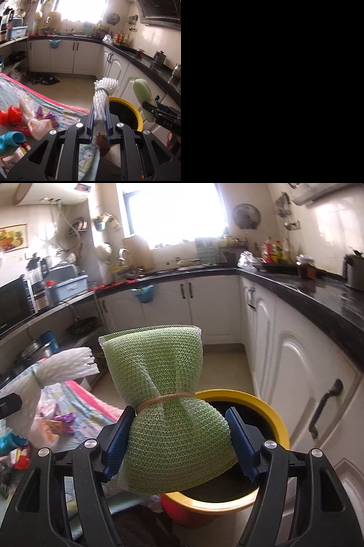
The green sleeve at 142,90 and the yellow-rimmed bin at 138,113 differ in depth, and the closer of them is the green sleeve.
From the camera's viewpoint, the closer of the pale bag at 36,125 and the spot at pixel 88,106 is the pale bag at 36,125.
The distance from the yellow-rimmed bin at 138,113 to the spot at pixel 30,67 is 1.70m.
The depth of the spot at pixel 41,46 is 1.07m.
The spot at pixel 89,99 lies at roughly 1.20m from the camera.
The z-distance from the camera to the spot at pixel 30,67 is 1.25m.
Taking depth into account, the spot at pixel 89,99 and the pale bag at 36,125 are 1.03m apart.
